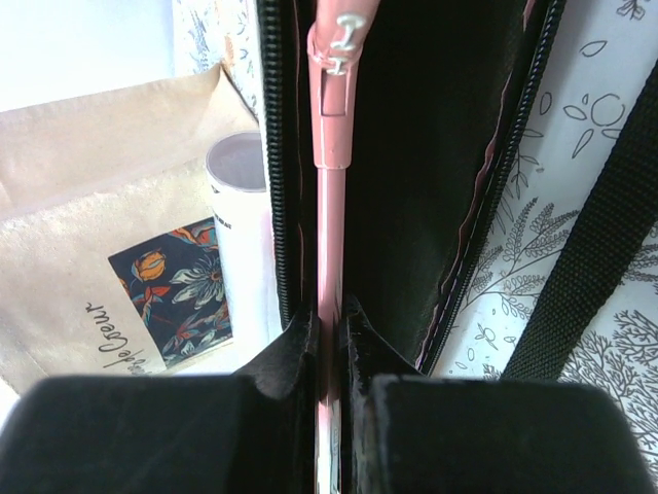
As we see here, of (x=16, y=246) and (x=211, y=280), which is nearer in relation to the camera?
(x=16, y=246)

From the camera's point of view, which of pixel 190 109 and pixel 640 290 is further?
pixel 190 109

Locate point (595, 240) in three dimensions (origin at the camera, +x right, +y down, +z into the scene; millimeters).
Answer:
(75, -3, 114)

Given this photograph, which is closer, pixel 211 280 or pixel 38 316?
pixel 38 316

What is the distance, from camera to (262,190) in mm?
267

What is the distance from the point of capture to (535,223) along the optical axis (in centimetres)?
13.2

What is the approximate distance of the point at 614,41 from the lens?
9.7 centimetres

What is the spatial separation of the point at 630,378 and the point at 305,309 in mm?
99

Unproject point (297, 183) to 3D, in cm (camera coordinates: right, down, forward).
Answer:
(-1.0, -1.8, 10.8)

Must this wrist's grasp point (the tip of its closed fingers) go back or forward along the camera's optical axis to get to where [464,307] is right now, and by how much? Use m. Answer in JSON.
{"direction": "forward", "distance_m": 0.028}

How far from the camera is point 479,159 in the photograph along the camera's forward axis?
135 mm

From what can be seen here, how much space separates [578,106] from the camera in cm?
10.9

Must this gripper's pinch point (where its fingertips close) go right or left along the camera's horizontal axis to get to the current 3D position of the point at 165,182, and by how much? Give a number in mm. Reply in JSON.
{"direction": "left", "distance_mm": 129}

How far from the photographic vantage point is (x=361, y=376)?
0.075 meters

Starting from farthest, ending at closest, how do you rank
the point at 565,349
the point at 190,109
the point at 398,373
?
the point at 190,109
the point at 565,349
the point at 398,373

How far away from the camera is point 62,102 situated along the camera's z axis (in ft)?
1.099

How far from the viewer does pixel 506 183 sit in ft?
0.451

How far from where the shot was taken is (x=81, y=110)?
34.0 cm

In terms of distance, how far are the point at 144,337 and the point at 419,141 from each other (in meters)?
0.326

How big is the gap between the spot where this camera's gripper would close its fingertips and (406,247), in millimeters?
37

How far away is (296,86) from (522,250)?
95 millimetres

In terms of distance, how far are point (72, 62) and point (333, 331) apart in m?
0.656

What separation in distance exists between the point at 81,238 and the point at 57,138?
0.327ft

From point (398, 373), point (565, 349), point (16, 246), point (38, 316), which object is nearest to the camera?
point (398, 373)

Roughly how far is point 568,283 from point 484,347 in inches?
2.30

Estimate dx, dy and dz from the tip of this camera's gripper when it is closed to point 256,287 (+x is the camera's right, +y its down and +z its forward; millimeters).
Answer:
(-65, 12, 204)

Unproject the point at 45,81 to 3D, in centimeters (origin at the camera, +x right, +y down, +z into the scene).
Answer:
(-42.5, -25.1, 58.9)
